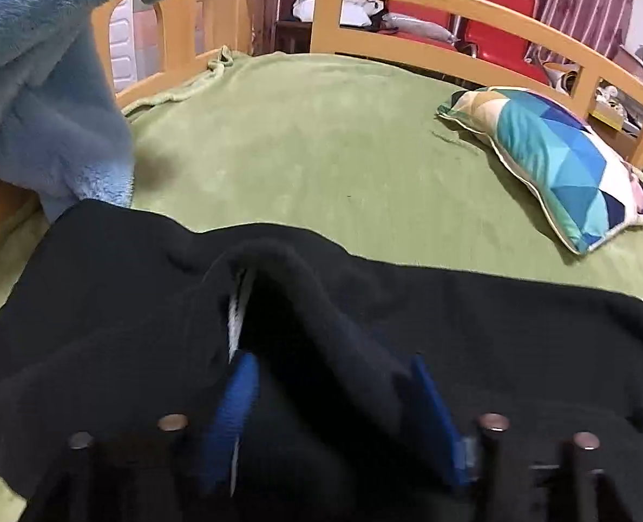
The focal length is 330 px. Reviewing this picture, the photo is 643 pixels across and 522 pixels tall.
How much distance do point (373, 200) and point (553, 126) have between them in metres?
0.294

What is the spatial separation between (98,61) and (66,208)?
18.4cm

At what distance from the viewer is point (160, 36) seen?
461mm

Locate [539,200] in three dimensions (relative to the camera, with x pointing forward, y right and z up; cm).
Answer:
(37.1, 28.9, 8.3)

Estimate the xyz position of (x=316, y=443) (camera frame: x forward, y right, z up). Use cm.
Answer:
(16.1, -0.3, -9.8)

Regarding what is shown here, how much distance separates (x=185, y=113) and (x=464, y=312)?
49.5 cm

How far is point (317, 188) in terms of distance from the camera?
346 mm

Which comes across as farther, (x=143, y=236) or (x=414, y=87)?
(x=414, y=87)

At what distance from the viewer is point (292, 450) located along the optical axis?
0.515ft

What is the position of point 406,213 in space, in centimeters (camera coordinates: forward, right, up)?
(32.9, 8.6, 4.8)

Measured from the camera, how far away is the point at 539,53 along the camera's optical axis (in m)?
1.359

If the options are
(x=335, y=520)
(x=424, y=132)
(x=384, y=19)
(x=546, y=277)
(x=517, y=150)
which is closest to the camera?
(x=335, y=520)

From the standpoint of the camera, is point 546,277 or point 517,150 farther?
point 517,150

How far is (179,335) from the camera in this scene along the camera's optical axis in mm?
192

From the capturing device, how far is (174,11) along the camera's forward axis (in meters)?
0.449

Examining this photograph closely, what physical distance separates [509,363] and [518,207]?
237 mm

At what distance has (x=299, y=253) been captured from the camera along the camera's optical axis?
230 mm

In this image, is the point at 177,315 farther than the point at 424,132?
No

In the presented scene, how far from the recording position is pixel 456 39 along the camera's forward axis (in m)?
1.215

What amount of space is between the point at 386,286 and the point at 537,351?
13.4 cm

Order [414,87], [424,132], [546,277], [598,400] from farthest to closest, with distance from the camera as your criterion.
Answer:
[414,87] > [424,132] > [546,277] > [598,400]

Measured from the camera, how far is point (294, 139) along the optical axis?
0.422m

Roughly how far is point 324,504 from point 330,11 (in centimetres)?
83.7
